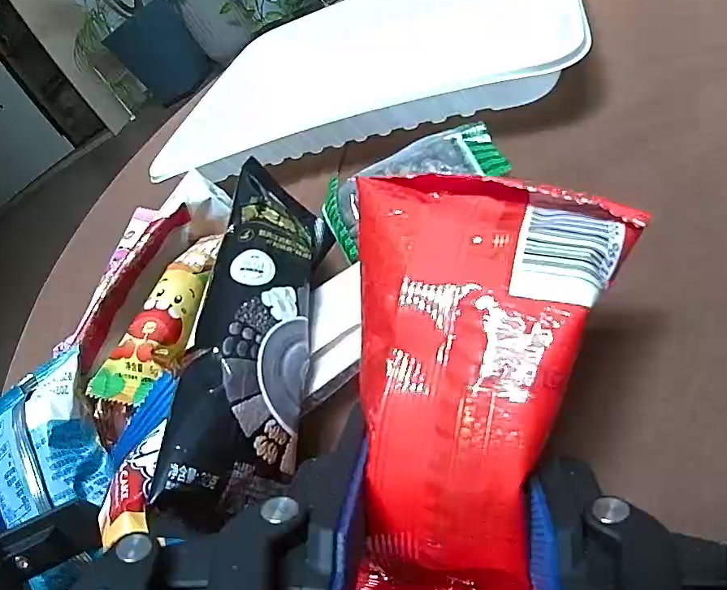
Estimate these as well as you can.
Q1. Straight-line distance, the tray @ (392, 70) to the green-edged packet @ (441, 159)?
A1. 0.151m

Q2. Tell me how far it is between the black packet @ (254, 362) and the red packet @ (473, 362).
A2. 0.090m

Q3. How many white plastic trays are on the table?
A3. One

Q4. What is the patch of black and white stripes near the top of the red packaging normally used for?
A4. It is scanned to identify the product, for example at a checkout.

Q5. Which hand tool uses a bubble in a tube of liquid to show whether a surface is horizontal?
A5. A spirit level

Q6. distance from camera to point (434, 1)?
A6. 0.333m

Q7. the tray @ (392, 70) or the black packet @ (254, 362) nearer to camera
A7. The black packet

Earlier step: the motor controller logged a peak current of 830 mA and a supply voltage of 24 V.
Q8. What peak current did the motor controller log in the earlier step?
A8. 830 mA

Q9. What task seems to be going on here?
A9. Picking up packets from a table

